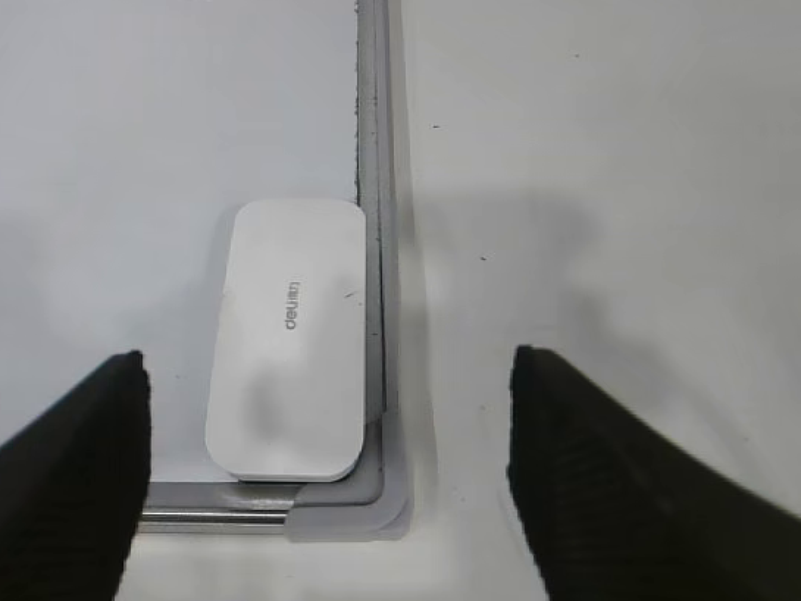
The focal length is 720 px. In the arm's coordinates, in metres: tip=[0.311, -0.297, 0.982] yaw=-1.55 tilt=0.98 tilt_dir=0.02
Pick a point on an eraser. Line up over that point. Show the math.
Eraser: at (294, 341)
Where the gripper would land: (325, 569)
Offset right in the image ≈ -0.011 m
Offset up in the image ≈ 0.078 m
Image right, in the arm's axes = (cos(yaw), sin(yaw)) = (cos(-1.55), sin(-1.55)) = (0.021, -1.000)
Image up, in the arm's axes = (-sin(yaw), cos(yaw)) = (1.000, 0.021)
Move = offset right × image right + offset up × image up = -0.011 × (0.021, -1.000) + 0.078 × (1.000, 0.021) = (0.078, 0.013) m
New position = tip + move = (0.311, -0.297) + (0.078, 0.013) = (0.389, -0.284) m
Length of the move = √(0.078² + 0.013²) = 0.079 m
Lined up to begin with (within 0.02 m)? 0.079 ≥ 0.02, so no
